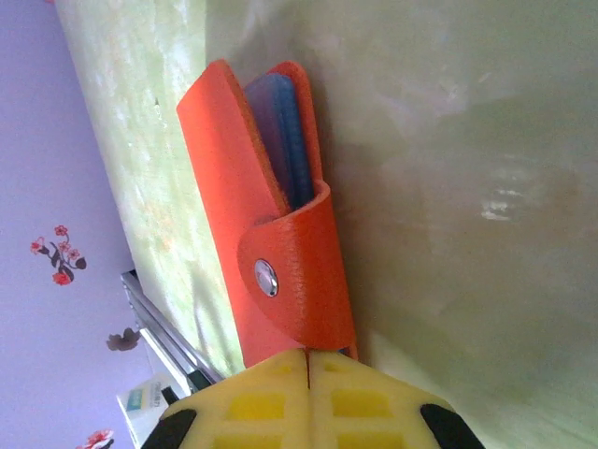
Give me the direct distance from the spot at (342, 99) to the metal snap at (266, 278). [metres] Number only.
0.049
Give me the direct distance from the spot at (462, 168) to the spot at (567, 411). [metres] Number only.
0.050
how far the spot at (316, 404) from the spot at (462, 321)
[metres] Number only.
0.038
